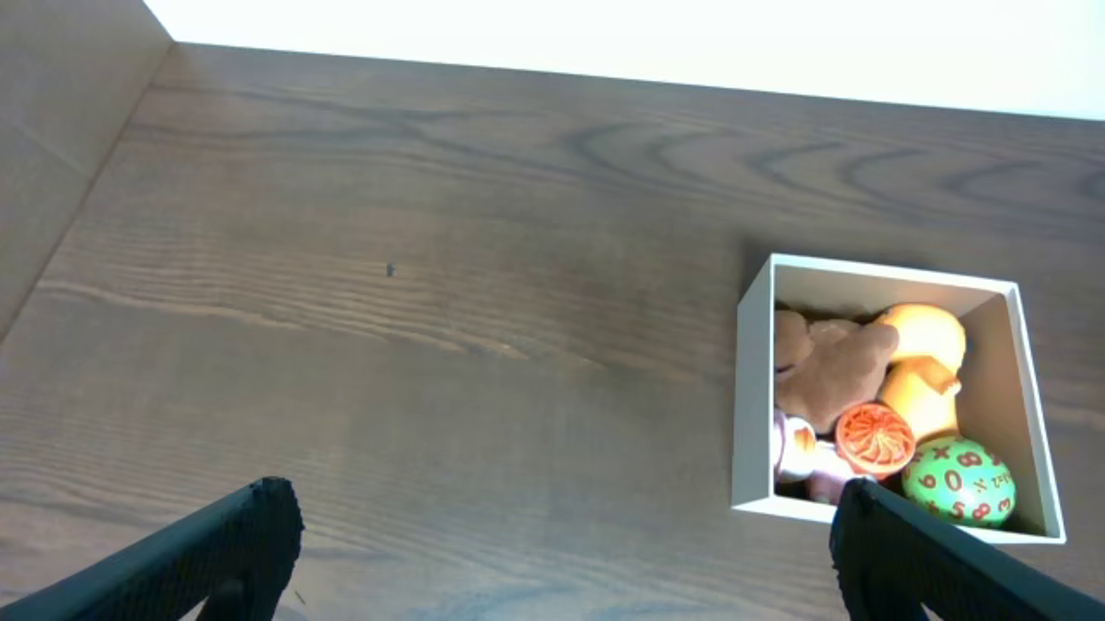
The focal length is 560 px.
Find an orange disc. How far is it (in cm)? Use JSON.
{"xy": [876, 445], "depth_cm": 40.0}
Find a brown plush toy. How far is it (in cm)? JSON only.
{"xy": [834, 352], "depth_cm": 42.3}
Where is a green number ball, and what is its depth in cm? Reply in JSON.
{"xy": [957, 480], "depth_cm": 37.3}
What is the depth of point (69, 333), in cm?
54.4
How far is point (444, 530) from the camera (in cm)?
46.2
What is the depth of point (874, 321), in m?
0.465
